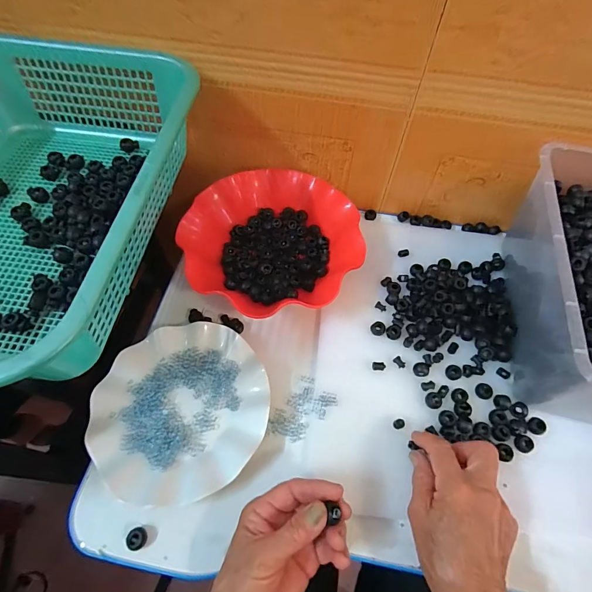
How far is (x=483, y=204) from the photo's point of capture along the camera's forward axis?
0.508 meters

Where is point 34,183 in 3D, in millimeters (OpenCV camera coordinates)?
(-303, -130, 409)

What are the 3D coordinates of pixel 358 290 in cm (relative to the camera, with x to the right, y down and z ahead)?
(8.1, -0.7, 46.0)

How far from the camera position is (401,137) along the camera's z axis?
0.445m

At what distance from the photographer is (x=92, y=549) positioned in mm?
328

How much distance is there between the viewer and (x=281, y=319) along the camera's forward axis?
0.457 m

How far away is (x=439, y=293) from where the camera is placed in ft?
1.430

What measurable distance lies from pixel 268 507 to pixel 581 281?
38.6 centimetres

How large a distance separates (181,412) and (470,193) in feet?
1.542

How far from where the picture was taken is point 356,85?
402mm

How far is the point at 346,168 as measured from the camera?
496mm

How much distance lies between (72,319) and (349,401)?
0.283 metres

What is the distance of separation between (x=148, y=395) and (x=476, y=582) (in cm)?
33.9

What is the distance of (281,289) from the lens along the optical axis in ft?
1.456

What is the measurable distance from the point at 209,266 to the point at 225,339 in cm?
9.9

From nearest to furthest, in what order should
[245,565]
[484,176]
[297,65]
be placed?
1. [245,565]
2. [297,65]
3. [484,176]

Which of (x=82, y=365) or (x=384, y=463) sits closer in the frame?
(x=82, y=365)

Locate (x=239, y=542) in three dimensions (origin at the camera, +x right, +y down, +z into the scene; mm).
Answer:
(-48, 207, 297)

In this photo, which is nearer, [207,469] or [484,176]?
[207,469]

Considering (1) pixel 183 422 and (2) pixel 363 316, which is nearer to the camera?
(1) pixel 183 422

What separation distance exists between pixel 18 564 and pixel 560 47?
4.663 feet

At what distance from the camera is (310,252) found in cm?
49.1

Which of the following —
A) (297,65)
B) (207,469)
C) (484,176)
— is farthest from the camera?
(484,176)
